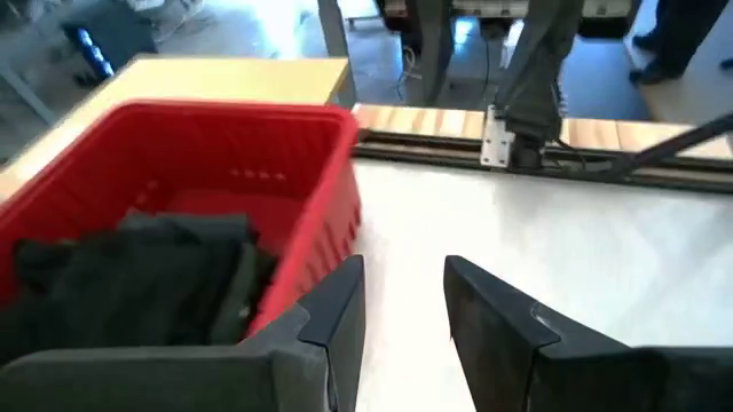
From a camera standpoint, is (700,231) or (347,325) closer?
(347,325)

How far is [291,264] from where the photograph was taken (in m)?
0.37

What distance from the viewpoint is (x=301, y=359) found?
46mm

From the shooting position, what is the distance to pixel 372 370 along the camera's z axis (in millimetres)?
525

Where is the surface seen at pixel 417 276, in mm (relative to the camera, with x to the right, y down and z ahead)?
(79, 113, 615)

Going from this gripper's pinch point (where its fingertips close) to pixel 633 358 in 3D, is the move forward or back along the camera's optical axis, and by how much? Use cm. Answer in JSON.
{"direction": "back", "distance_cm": 7.1}

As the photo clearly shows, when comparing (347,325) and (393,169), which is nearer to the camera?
(347,325)

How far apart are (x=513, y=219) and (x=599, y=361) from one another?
2.184 ft

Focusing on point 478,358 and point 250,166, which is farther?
point 250,166

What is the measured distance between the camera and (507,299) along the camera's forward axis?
0.07m

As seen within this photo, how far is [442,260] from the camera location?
629 millimetres

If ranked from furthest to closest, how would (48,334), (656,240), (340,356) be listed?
(656,240) → (48,334) → (340,356)

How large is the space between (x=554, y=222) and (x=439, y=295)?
254 millimetres

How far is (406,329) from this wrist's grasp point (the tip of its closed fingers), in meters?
0.48

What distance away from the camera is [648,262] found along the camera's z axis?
1.919ft

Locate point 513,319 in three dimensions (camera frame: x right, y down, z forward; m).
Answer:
(0.026, 0.020, 0.066)

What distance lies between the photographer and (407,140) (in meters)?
0.81

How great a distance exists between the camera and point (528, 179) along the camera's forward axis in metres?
0.73

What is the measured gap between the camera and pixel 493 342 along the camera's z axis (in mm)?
72

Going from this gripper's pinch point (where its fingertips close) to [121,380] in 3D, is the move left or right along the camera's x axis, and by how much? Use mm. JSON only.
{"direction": "left", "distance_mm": 34}

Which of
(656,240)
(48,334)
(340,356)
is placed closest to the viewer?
(340,356)

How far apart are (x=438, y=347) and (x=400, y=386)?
0.08m

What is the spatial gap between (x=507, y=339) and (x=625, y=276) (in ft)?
2.09

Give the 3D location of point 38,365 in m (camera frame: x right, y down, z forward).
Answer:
(-0.032, 0.015, 0.035)

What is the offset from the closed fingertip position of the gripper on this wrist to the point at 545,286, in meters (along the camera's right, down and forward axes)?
(0.266, 0.104, 0.468)

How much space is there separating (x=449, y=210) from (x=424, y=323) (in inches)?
9.02

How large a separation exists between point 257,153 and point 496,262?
0.43 m
